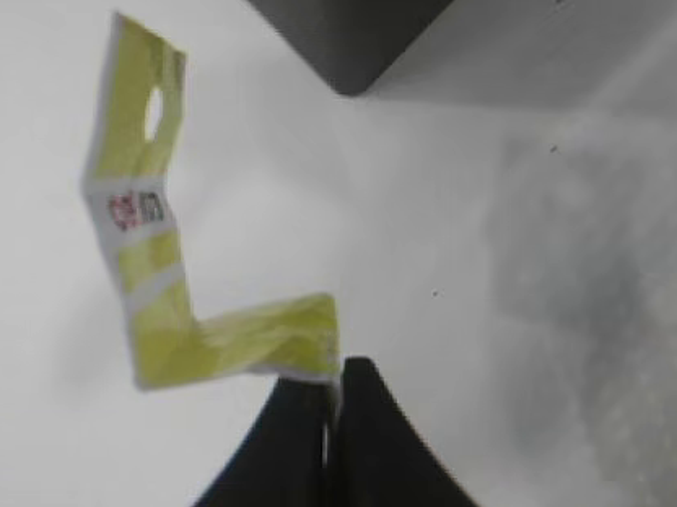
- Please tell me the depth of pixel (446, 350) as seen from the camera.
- About 20.3 cm.
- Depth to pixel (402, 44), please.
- About 18.6 cm.
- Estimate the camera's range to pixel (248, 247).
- About 20.3 cm.
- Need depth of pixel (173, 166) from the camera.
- About 20.2 cm.
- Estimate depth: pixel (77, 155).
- About 20.3 cm.
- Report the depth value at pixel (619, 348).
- About 20.1 cm.
